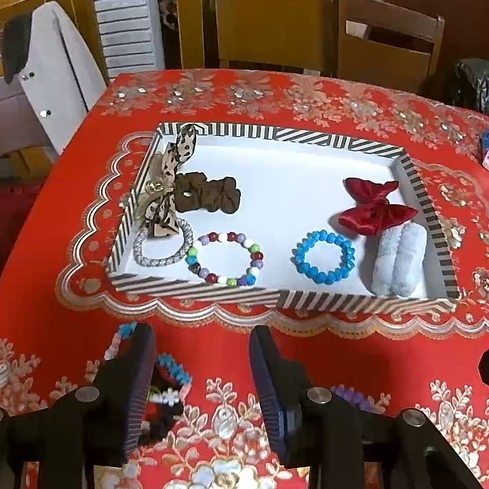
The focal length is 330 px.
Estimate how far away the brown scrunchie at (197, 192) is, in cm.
35.5
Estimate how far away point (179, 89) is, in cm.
51.6
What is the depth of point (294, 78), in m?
0.54
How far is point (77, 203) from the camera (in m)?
0.37
